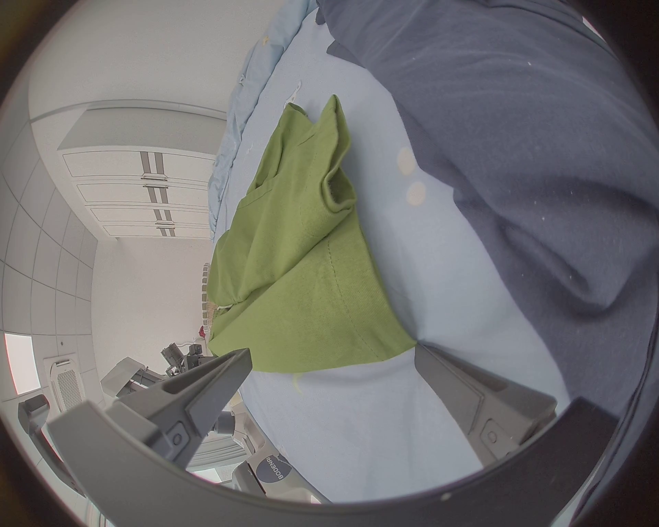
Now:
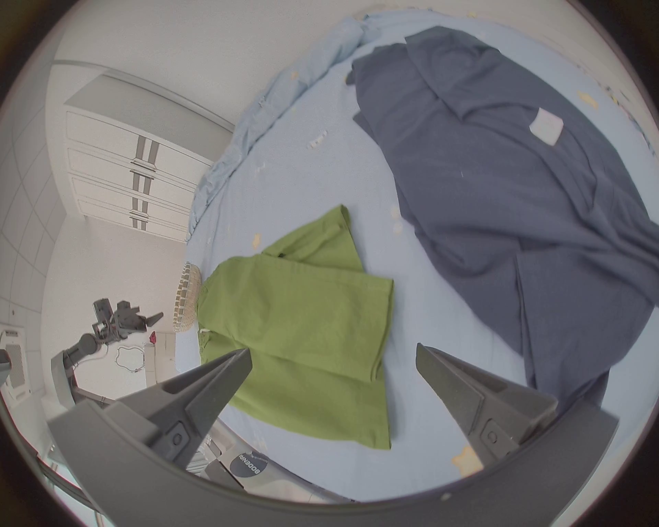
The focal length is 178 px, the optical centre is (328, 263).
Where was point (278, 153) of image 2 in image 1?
[261, 128]
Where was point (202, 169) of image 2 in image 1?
[210, 165]
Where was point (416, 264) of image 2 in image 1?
[462, 273]
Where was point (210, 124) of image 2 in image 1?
[209, 120]
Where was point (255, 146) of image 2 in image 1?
[245, 128]
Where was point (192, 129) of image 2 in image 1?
[191, 130]
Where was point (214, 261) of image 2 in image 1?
hidden
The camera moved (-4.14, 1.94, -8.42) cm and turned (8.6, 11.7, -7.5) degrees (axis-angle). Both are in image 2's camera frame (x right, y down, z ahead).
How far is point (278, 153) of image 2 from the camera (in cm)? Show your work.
Match in image 1: (261, 128)
Lens distortion: too large to triangulate
Depth by eye ≈ 39.8 cm
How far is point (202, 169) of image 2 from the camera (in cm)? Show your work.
Match in image 1: (210, 165)
Lens distortion: too large to triangulate
Depth by eye ≈ 115.3 cm
